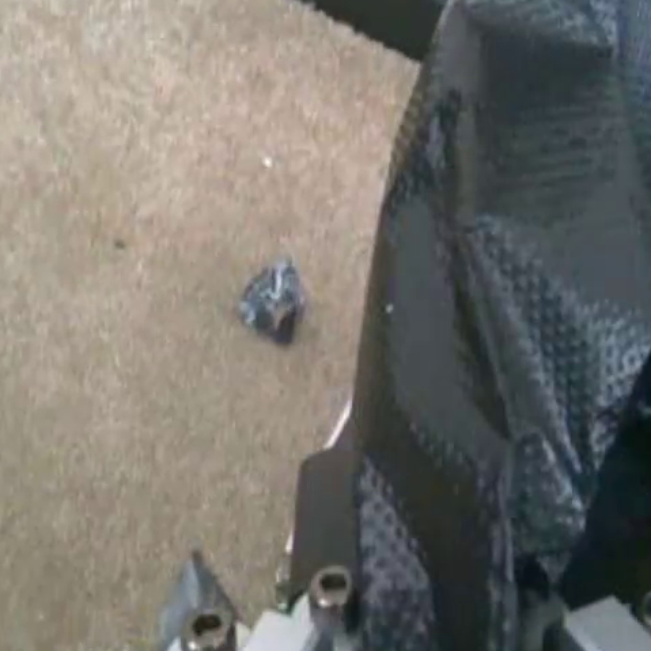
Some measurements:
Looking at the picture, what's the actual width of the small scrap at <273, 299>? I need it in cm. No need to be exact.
4 cm.

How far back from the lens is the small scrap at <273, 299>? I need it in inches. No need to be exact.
17 in.

